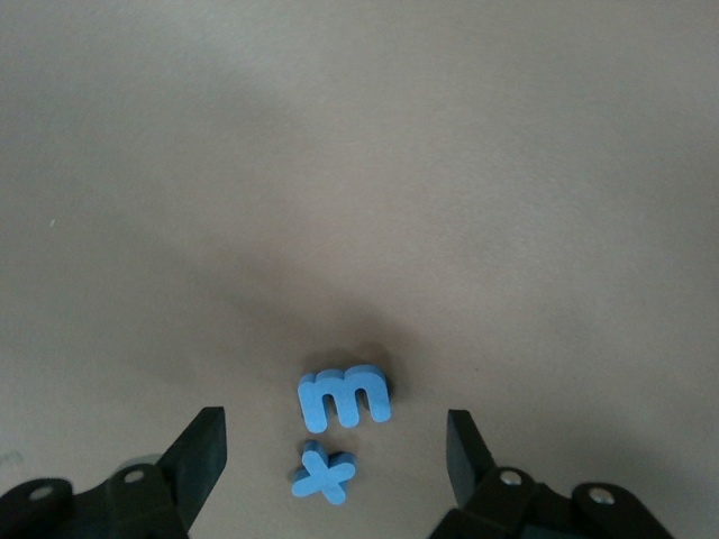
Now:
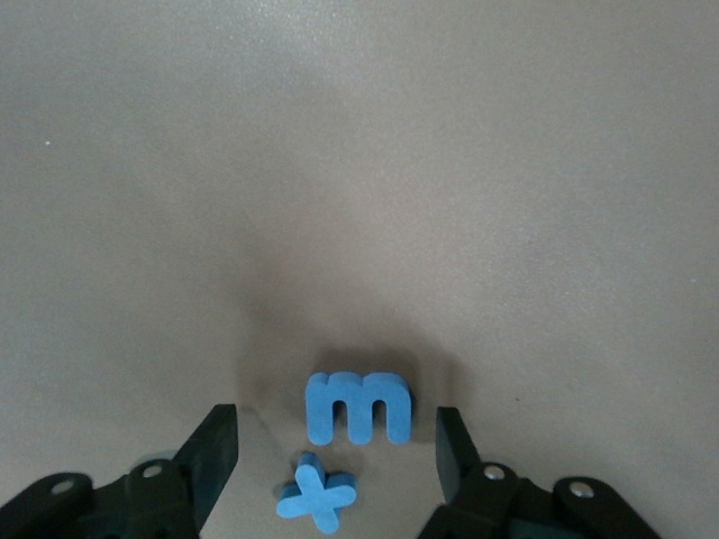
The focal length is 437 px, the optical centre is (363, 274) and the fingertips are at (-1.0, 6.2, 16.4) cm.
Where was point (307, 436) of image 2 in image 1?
[305, 427]
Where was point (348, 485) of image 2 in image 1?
[348, 462]
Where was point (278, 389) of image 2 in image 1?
[269, 383]
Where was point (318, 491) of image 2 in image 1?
[323, 471]
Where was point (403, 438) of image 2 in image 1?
[385, 416]
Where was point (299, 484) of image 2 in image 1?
[307, 468]
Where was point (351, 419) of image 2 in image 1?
[339, 408]
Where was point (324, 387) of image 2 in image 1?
[312, 385]
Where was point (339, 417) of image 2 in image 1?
[329, 407]
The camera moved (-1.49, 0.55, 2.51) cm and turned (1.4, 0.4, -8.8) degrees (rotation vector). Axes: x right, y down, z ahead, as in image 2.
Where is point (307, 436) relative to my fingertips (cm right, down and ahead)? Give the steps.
Match in image 1: (305, 427)
Lens distortion: small
Without the rotation = (305, 427) rotated by (-1.4, -0.4, 8.8) degrees = (278, 428)
Disparity in x = 278 − 307 = -29 px
Pixels from centre = 278 − 363 = -85 px
Depth = (focal length × move right − pixels from centre × move ahead) ÷ disparity = (437 × (-1.49) − (-85) × 2.51) ÷ (-29) = (-651.13 − (-213.35)) ÷ (-29) = -437.78 ÷ (-29) = 15.1 cm
Right of the camera = (x − centre x) × depth ÷ focal length = (307 − 363) × 15.1 ÷ 437 = -1.9 cm
Down from the camera = (y − centre y) × depth ÷ focal length = (436 − 274) × 15.1 ÷ 437 = 5.6 cm
From the fingertips = (right, down, depth) − fingertips = (-1.9, 5.6, 15.1) − (-1.0, 6.2, 16.4) = (-0.9, -0.6, -1.3) cm
Between the fingers? yes
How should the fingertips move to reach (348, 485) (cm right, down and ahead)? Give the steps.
Match in image 1: (348, 462)
Lens distortion: small
Without the rotation = (348, 462) rotated by (-1.4, -0.4, 8.8) degrees = (315, 470)
Disparity in x = 315 − 348 = -33 px
Pixels from centre = 315 − 363 = -48 px
Depth = (focal length × move right − pixels from centre × move ahead) ÷ disparity = (437 × (-1.49) − (-48) × 2.51) ÷ (-33) = (-651.13 − (-120.48)) ÷ (-33) = -530.65 ÷ (-33) = 16.1 cm
Right of the camera = (x − centre x) × depth ÷ focal length = (348 − 363) × 16.1 ÷ 437 = -0.6 cm
Down from the camera = (y − centre y) × depth ÷ focal length = (485 − 274) × 16.1 ÷ 437 = 7.8 cm
From the fingertips = (right, down, depth) − fingertips = (-0.6, 7.8, 16.1) − (-1.0, 6.2, 16.4) = (0.4, 1.6, -0.3) cm
Between the fingers? maybe
